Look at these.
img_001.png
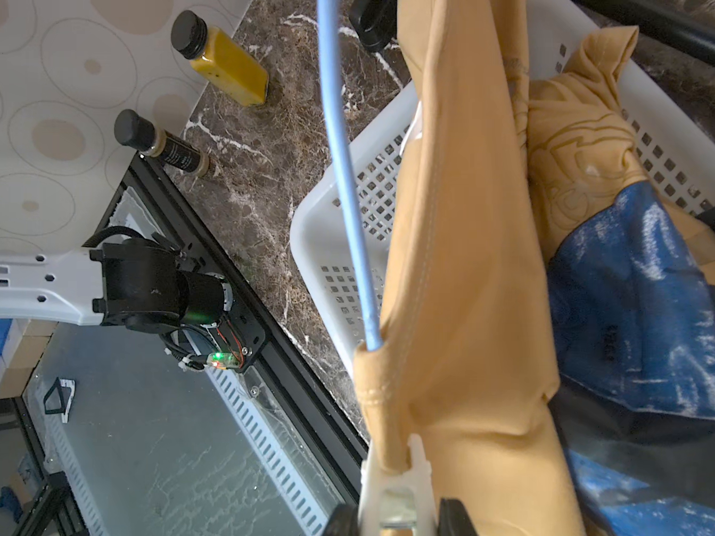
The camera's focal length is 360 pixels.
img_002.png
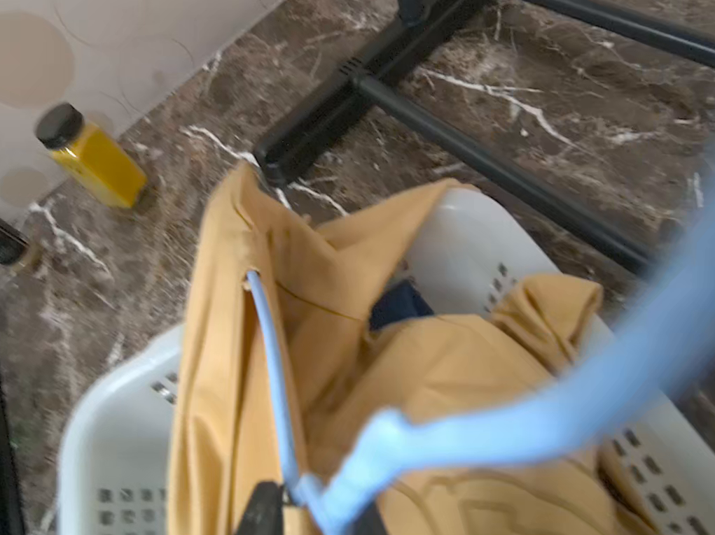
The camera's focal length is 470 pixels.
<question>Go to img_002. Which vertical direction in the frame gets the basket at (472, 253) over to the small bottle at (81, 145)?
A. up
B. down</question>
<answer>A</answer>
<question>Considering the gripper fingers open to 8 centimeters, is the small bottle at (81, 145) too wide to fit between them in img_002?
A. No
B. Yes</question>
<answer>A</answer>
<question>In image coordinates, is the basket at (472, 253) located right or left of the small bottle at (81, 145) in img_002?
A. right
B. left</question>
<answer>A</answer>
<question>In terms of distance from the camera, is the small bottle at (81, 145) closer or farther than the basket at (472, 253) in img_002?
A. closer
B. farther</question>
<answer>B</answer>
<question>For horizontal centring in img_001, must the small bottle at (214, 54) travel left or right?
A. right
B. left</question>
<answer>A</answer>
